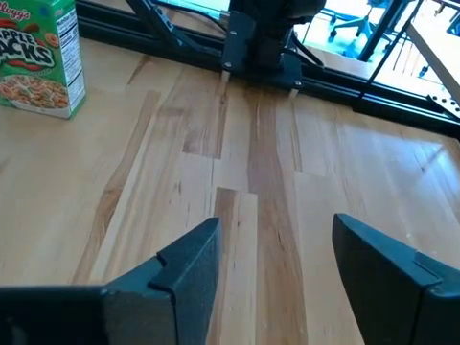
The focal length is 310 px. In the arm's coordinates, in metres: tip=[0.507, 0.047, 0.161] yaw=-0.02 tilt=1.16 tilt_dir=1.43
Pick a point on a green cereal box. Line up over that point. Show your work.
Green cereal box: pixel (25, 34)
Going straight down, the gripper lands: below the picture
Offset right in the picture ~ -0.194 m
Offset up in the picture ~ 0.206 m
Picture right, in the arm's axes = (cos(yaw), sin(yaw)) = (cos(-0.02), sin(-0.02)) = (1.000, -0.020)
Picture up, in the arm's axes = (-sin(yaw), cos(yaw)) = (0.020, 1.000)
Move = offset right * picture right + offset up * picture up = -0.194 * (1.000, -0.020) + 0.206 * (0.020, 1.000) = (-0.190, 0.210) m
Target = tip + move = (0.507, 0.047) + (-0.190, 0.210) = (0.317, 0.257) m
Distance to move = sqrt((-0.190)**2 + 0.210**2) = 0.283 m
Already lined up (within 0.02 m)? 0.283 >= 0.02, so no
